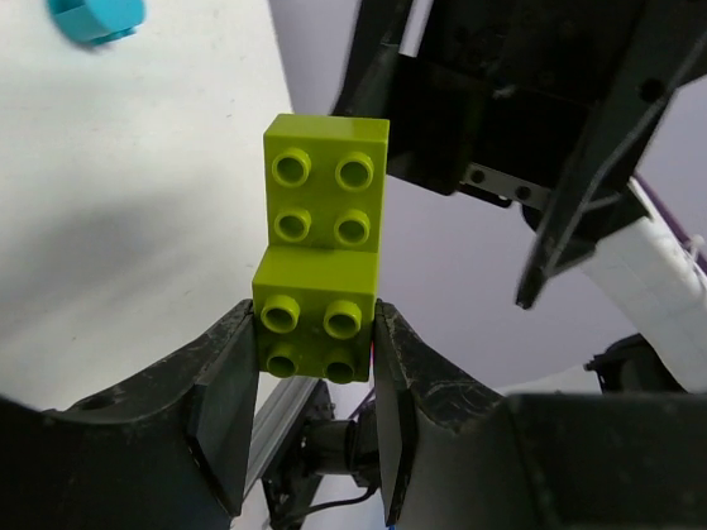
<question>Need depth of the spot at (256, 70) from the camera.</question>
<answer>In this image, the depth of the spot at (256, 70) is roughly 60.1 cm.</answer>
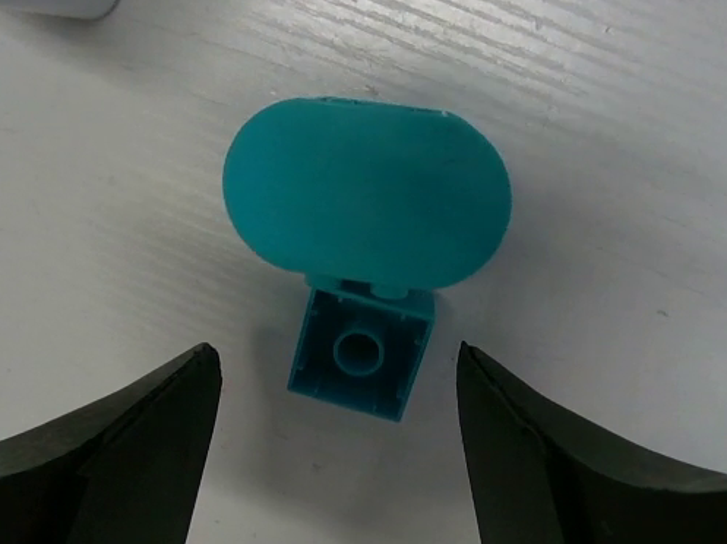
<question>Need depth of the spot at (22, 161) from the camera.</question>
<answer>In this image, the depth of the spot at (22, 161) is roughly 16.3 cm.</answer>
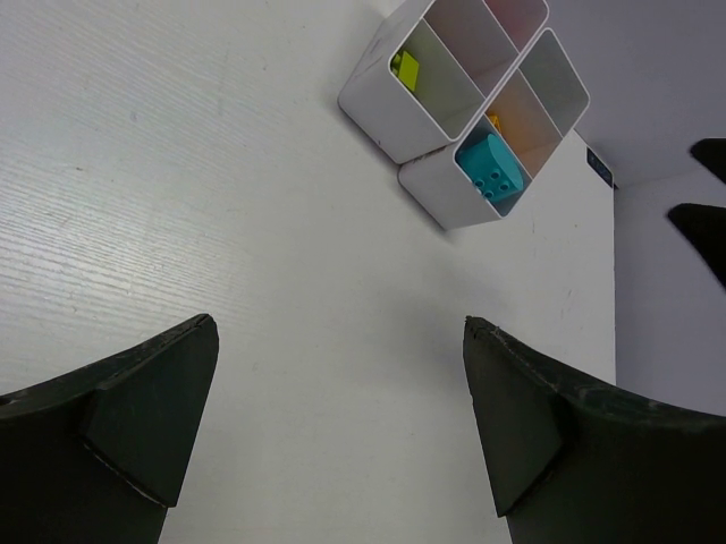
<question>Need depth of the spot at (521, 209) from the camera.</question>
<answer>In this image, the depth of the spot at (521, 209) is roughly 59.9 cm.</answer>
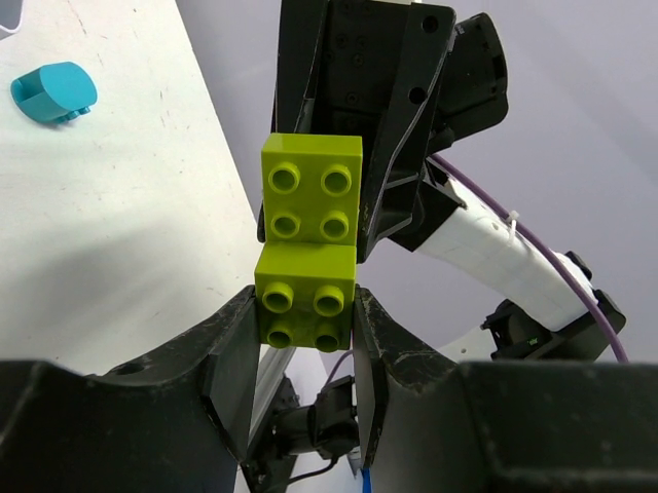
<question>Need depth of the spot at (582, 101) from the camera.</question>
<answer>In this image, the depth of the spot at (582, 101) is roughly 61.9 cm.</answer>
